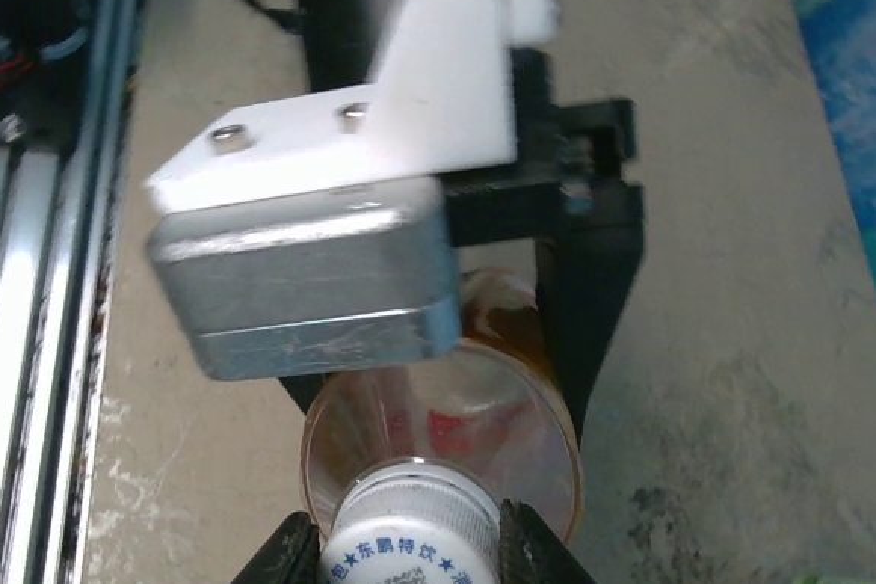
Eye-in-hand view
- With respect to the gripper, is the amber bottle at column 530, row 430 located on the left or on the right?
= right
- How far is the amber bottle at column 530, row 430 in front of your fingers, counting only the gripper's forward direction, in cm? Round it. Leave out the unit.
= 3
